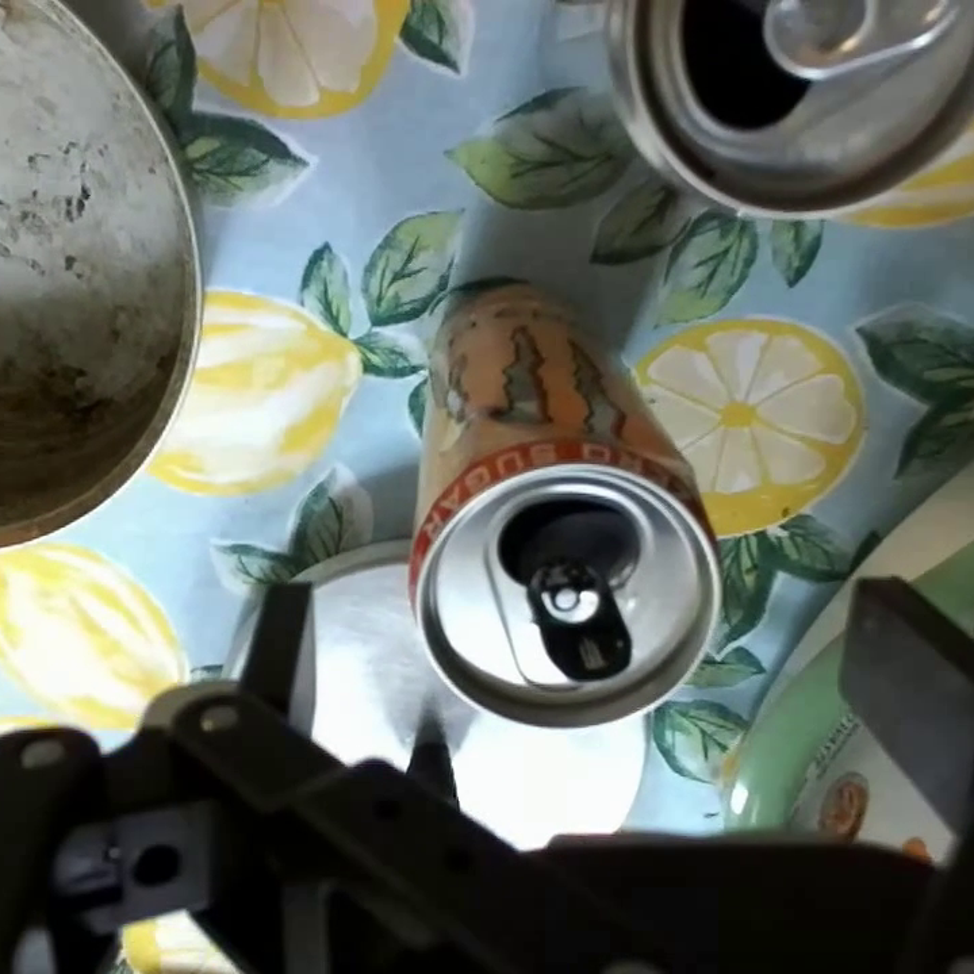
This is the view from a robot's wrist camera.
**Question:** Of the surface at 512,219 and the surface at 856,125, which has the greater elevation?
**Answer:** Of the surface at 512,219 and the surface at 856,125, the surface at 856,125 is higher.

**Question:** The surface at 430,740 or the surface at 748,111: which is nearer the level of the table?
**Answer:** Of the surface at 430,740 and the surface at 748,111, the surface at 430,740 is lower.

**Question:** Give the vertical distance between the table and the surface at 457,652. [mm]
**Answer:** The surface at 457,652 is 151 mm above the table.

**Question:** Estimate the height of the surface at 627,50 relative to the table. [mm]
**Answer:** Measured up from the table, the surface at 627,50 is at 151 mm.

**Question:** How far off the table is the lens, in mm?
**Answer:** The lens's height over the table is 309 mm.

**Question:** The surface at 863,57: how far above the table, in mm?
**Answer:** Relative to the table, the height of the surface at 863,57 is 154 mm.

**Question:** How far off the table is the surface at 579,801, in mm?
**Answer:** The surface at 579,801 is 22 mm above the table.

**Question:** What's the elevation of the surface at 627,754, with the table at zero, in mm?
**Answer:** Relative to the table, the height of the surface at 627,754 is 21 mm.

